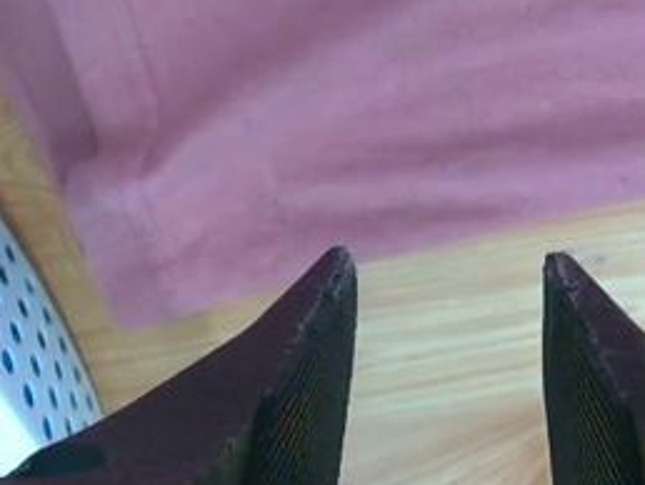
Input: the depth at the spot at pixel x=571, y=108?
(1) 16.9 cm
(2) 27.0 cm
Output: (2)
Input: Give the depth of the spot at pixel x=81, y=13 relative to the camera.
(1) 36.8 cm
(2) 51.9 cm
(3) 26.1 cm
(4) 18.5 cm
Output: (3)
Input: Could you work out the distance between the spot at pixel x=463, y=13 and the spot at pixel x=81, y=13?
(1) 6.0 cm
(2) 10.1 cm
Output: (2)
